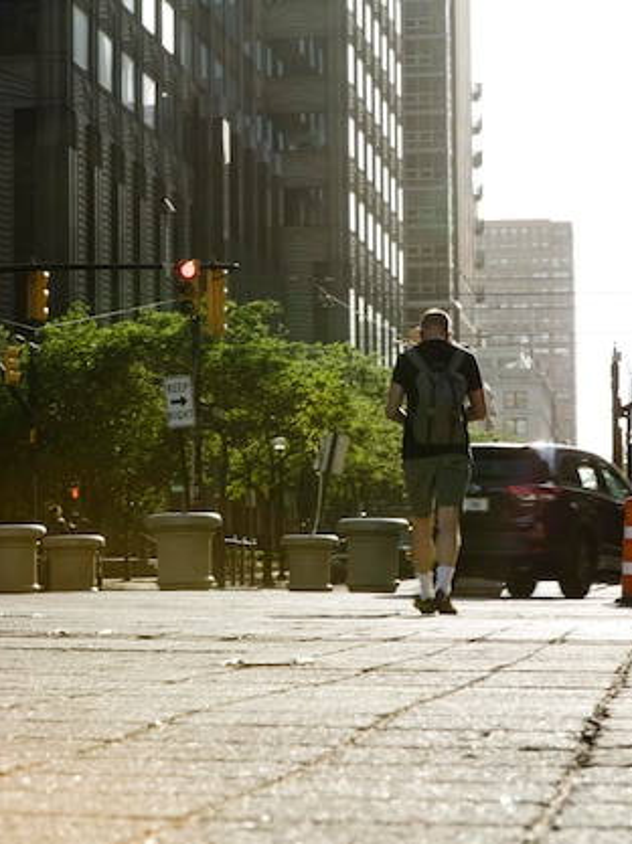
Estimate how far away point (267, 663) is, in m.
6.711
